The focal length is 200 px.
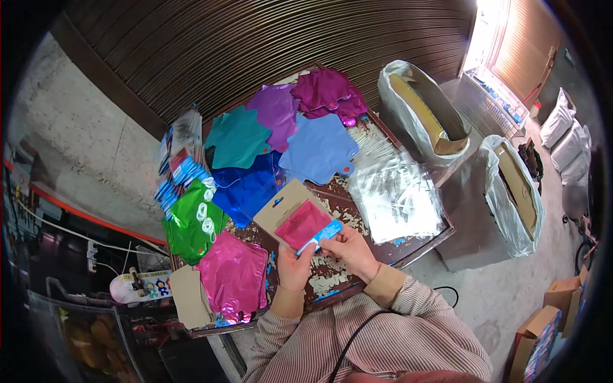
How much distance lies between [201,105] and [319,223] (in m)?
0.783

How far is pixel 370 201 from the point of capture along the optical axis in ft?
1.586

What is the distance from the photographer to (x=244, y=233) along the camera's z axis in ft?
1.785

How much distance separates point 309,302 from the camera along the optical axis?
43.6 cm

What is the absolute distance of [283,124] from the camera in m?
0.641

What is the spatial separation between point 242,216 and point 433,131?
75.6 cm

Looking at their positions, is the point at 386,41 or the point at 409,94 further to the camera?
the point at 386,41

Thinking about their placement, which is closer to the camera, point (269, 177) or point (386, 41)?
point (269, 177)

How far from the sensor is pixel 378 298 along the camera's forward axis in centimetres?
36.4

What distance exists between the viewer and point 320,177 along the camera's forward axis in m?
0.538

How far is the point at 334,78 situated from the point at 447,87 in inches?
63.56

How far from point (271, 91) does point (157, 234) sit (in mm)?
949

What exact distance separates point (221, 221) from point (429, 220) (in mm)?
601

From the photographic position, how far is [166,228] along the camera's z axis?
0.611 metres

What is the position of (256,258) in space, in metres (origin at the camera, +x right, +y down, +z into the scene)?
(-0.123, 0.180, 0.497)

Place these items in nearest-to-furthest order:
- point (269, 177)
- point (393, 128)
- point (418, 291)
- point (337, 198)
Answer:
point (418, 291)
point (337, 198)
point (269, 177)
point (393, 128)

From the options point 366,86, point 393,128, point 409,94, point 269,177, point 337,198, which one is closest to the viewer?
point 337,198

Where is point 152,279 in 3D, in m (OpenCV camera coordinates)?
(-0.880, 0.517, 0.816)

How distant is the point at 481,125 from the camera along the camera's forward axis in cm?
104.6

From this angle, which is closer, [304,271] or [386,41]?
[304,271]

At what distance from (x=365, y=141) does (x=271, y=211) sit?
0.363 m

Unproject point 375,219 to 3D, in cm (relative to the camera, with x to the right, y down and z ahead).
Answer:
(18.3, 7.1, 46.6)

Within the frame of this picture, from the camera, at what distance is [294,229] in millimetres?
382
